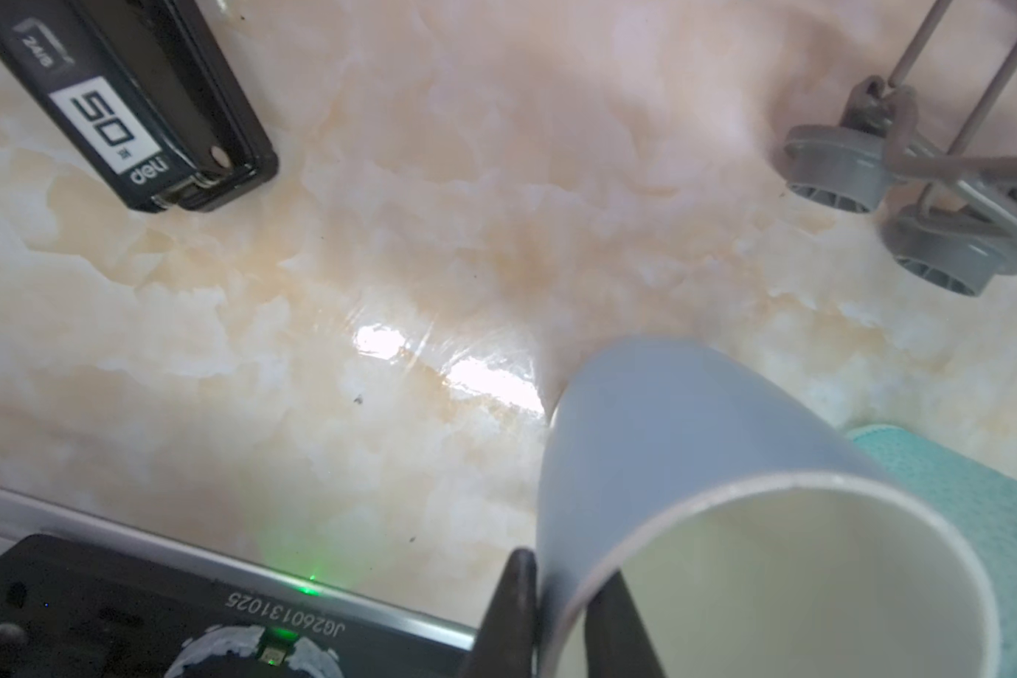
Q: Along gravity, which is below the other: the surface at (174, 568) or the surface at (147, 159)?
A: The surface at (174, 568).
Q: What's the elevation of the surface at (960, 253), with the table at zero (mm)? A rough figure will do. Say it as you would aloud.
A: Thirty-one millimetres.
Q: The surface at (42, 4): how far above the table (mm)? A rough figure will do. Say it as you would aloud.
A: Forty-two millimetres.
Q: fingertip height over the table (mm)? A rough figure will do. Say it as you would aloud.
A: Eighty-nine millimetres.
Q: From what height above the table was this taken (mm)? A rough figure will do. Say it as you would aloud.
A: One hundred sixty-nine millimetres.
